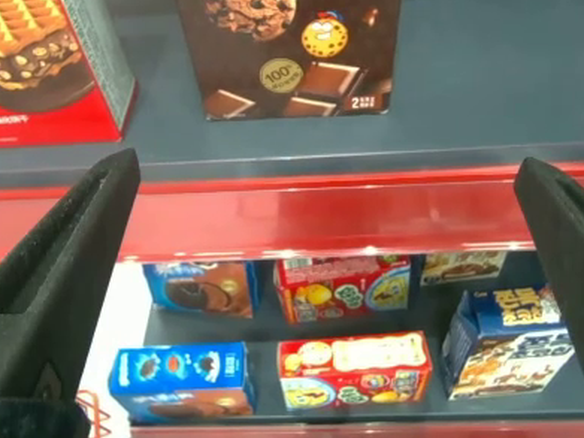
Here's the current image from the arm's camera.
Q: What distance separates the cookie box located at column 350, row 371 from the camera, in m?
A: ~0.479 m
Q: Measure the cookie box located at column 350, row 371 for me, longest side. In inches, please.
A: ~5.8 in
